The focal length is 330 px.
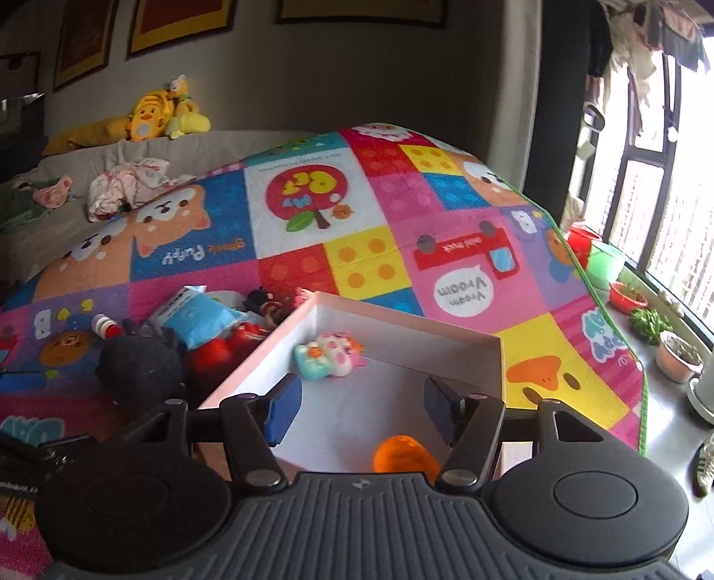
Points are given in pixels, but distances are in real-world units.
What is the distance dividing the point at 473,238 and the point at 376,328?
232 mm

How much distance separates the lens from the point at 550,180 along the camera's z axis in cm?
89.2

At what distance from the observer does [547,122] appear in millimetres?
803

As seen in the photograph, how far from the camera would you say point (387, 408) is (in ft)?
0.984

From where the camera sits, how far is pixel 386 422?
0.285 m

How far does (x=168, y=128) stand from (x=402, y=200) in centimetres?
121.1

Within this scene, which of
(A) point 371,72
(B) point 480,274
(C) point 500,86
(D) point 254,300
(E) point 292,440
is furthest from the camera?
(A) point 371,72

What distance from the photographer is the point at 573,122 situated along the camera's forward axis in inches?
31.17

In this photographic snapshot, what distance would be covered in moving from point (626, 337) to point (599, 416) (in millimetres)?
1768

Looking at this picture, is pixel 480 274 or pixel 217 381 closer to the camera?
pixel 217 381

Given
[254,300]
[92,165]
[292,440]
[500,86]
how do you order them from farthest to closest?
[92,165] → [500,86] → [254,300] → [292,440]

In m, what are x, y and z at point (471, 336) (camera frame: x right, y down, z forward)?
(0.106, 0.034, 0.308)

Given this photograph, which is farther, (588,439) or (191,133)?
(191,133)

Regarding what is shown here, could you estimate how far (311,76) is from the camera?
1102 millimetres

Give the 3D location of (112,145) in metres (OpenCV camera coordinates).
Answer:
(-1.207, -0.758, 1.150)

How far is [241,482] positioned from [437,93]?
4.431 feet

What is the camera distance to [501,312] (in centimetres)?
43.8

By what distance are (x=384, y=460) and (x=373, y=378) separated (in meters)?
0.118

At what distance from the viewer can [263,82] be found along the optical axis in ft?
3.703

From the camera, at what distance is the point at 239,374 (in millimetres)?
228

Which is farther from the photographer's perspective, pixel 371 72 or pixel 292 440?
pixel 371 72

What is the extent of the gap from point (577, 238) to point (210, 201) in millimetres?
2729

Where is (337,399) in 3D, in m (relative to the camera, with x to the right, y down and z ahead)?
(-0.022, 0.092, 0.303)
